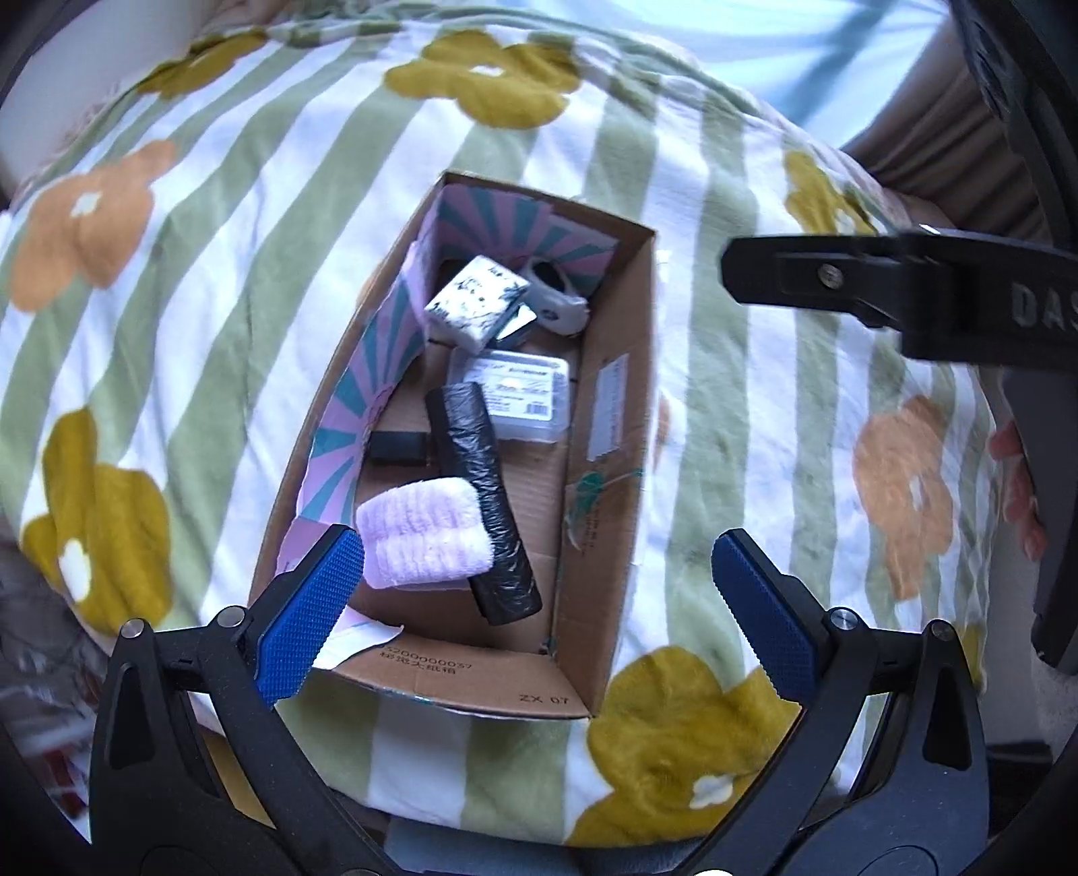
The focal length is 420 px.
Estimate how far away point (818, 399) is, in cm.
38.7
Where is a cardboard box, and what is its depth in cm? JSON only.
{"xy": [610, 432], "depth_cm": 26.5}
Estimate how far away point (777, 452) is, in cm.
35.9
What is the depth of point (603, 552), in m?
0.232
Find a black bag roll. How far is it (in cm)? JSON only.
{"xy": [486, 499], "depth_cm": 25.4}
